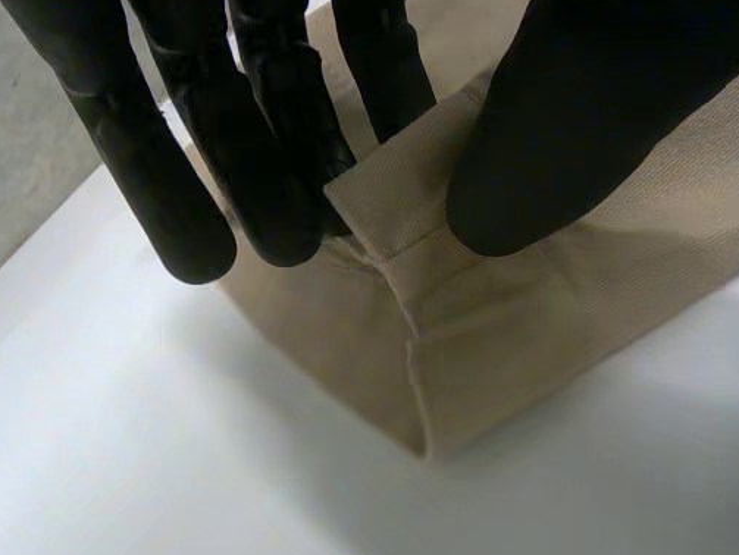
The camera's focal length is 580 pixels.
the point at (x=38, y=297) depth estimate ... 14.1 inches
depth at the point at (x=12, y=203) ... 17.9 inches
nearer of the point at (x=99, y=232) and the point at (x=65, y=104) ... the point at (x=99, y=232)
